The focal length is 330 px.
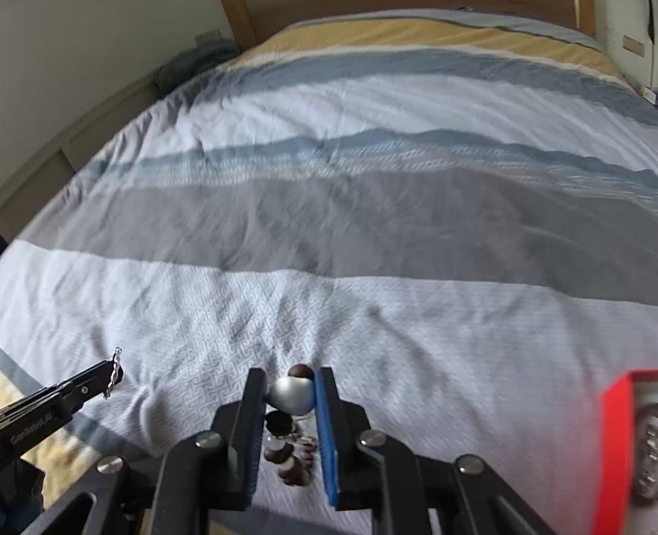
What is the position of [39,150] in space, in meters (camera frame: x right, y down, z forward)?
(-1.140, -0.517, 0.858)

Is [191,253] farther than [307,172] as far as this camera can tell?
No

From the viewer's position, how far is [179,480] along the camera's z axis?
0.179ft

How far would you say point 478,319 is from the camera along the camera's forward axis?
0.694 feet

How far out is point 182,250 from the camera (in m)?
0.326

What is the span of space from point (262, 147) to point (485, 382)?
1.418 ft

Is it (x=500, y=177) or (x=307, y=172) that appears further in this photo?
(x=307, y=172)

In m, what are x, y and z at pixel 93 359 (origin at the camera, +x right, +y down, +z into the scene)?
(-0.221, 0.085, 0.239)

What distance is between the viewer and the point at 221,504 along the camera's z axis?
5.9 centimetres

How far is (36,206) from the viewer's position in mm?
899

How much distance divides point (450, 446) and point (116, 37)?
1934mm

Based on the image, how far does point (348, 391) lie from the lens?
19.3 centimetres

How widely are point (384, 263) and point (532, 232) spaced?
14.6cm

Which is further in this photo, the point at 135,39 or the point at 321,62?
the point at 135,39

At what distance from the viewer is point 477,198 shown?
0.294 meters

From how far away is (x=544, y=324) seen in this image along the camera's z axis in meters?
0.196

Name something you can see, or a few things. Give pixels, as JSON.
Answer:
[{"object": "red box", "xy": [612, 465]}, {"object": "beaded bracelet", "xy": [292, 396]}]

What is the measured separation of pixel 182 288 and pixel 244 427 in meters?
0.240
